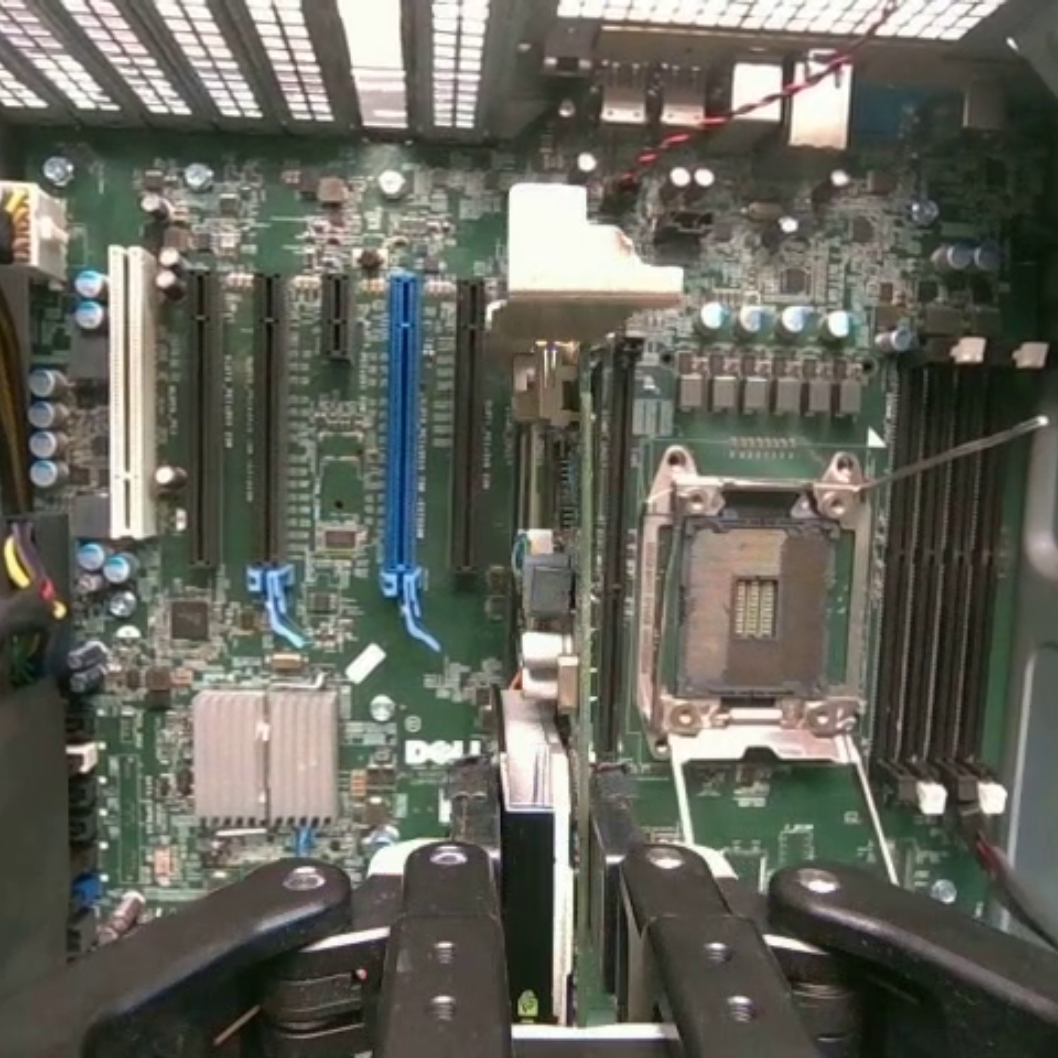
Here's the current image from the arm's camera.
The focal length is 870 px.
Of the gpu @ (534, 838) and the small heatsink @ (267, 752), the one farther from the camera is the small heatsink.
The width of the empty CPU socket @ (757, 594) is 49 millimetres.
Side to side, the width of the small heatsink @ (267, 752) is about 44 millimetres.
From the lens, the green motherboard @ (340, 554) is about 276 millimetres away.
